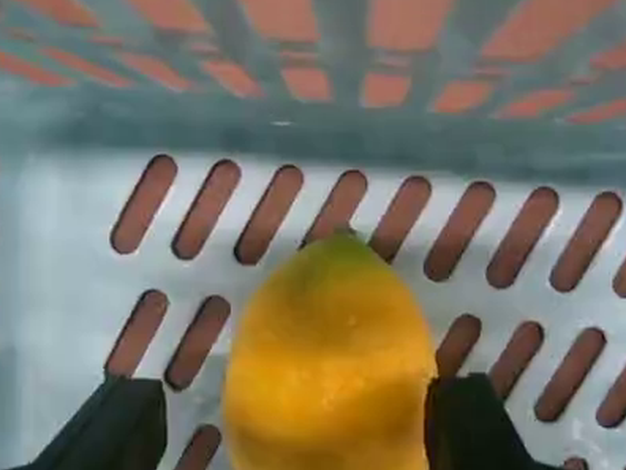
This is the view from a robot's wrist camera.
Say which is more distant from the camera: the surface at x=173, y=70 or the surface at x=345, y=242.
Answer:
The surface at x=345, y=242.
What's the range from the camera to the surface at x=378, y=103?
Answer:
171 mm.
is the surface at x=609, y=413 nearer to camera compared to the surface at x=296, y=396
Answer:
No.
Looking at this photo, what's the depth of the surface at x=411, y=363?
Answer:
168 mm.
What's the spatial distance between the surface at x=345, y=242 and the surface at x=391, y=258?
Answer:
30 mm.
Find the distance between the surface at x=391, y=258 and the camera.
Answer:
211 mm.
How far does the surface at x=173, y=70 sit from the surface at x=411, y=363?
Answer:
99 mm.
How distant is the surface at x=609, y=413 from the surface at x=378, y=103?
Answer:
137 mm.
